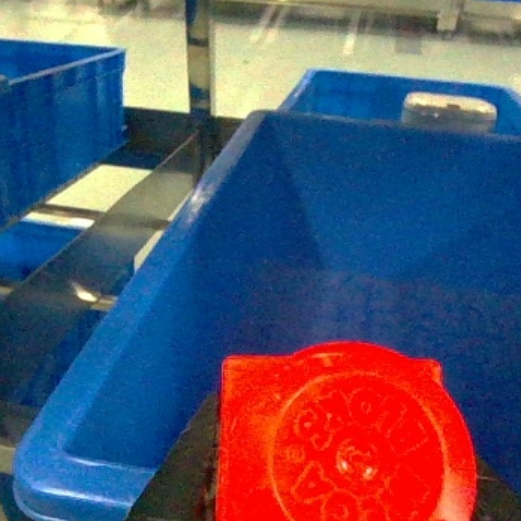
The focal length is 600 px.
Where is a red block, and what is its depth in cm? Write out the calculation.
Pixel: (340, 470)
Endpoints: (218, 468), (477, 477)
Size in pixels = sqrt((477 - 218)**2 + (477 - 468)**2) = 259 px
Real size ~ 3.0 cm
Depth = focal length * real size / size in pixels = 600 * 3.0 / 259 = 6.9 cm
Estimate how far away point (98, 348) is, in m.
0.256
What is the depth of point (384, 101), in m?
0.988
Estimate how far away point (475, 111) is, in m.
0.841
